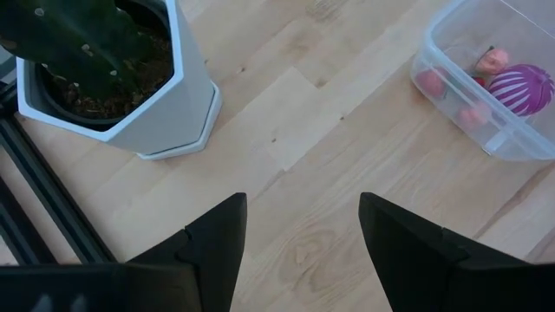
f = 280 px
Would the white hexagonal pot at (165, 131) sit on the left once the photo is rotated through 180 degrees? No.
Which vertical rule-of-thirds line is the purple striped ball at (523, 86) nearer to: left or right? Right.
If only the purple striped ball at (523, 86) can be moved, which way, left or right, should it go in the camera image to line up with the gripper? Left.
